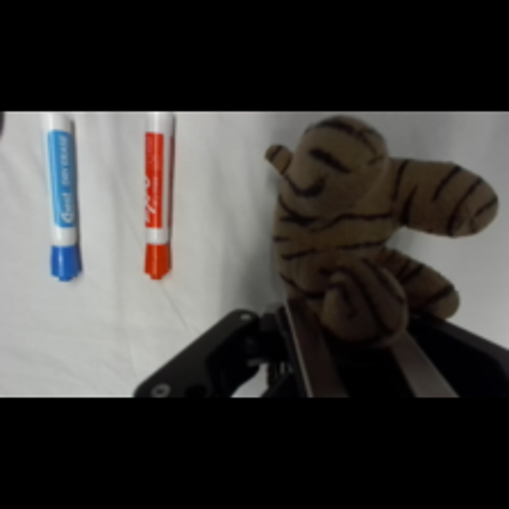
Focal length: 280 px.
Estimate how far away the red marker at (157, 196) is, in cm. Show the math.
Real size ≈ 1.7 cm
Edges: (147, 196), (172, 196)
Size in pixels = 172 - 147 = 25 px
Depth = focal length * real size / size in pixels = 280 * 1.7 / 25 = 19.0 cm
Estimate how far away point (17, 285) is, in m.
0.233
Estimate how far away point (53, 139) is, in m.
0.193
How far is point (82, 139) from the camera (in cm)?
20.3
